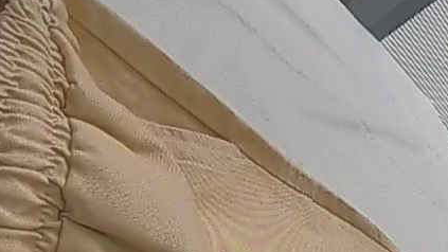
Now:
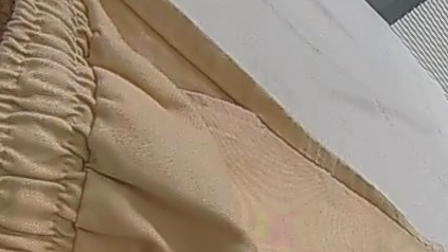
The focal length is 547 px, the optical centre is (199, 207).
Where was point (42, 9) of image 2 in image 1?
[20, 65]
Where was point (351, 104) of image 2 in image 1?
[335, 126]
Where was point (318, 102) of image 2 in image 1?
[301, 126]
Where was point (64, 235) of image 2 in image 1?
out of view
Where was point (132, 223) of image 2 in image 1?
out of view
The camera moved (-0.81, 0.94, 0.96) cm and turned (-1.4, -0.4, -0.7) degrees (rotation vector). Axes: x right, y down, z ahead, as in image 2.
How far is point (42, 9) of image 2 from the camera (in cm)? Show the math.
Same point in image 1: (20, 65)
Lens distortion: too large to triangulate
Depth by eye ≈ 15.2 cm
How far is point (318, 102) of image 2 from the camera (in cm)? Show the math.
Same point in image 1: (301, 126)
Lens distortion: small
Without the rotation = (301, 126) rotated by (1.4, 0.4, 0.7) degrees = (306, 113)
Disparity in x = 306 − 318 = -12 px
Pixels from centre = 306 − 199 = 107 px
Depth = (focal length × move right − pixels from centre × move ahead) ÷ disparity = (547 × (-0.81) − 107 × 0.96) ÷ (-12) = (-443.07 − 102.72) ÷ (-12) = -545.79 ÷ (-12) = 45.5 cm
